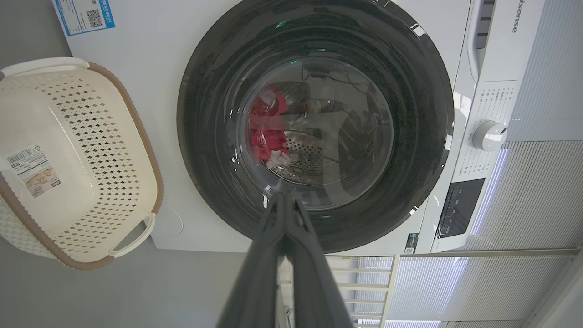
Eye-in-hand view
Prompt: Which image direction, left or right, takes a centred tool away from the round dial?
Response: left

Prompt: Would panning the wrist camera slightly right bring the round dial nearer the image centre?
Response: yes

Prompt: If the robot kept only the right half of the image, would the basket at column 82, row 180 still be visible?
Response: no

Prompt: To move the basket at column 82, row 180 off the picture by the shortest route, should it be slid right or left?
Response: left

